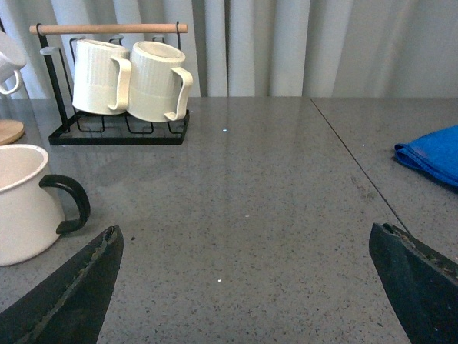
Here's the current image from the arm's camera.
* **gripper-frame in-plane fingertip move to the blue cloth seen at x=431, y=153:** Right: 28.1 centimetres, down: 12.0 centimetres
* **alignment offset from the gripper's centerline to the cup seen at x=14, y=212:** Left: 18.0 centimetres, down: 10.0 centimetres
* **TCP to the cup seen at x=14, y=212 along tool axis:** 13.0 centimetres
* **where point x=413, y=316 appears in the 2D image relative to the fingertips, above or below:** Below
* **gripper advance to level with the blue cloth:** 27.9 centimetres
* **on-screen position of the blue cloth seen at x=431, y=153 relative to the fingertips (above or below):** Above
